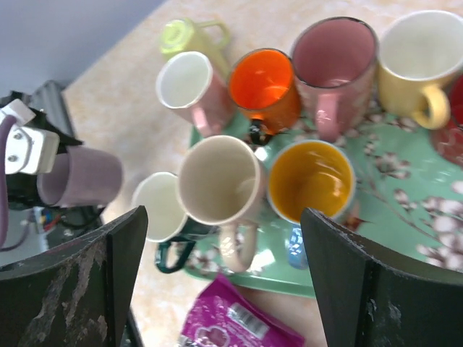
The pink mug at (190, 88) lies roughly 0.307 metres from the fingertips.
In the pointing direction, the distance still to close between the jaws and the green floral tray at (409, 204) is 0.109 metres.
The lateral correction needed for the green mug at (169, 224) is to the left.
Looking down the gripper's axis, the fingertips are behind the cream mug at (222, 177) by 0.148 metres.
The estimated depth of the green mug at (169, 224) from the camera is 0.356 metres.
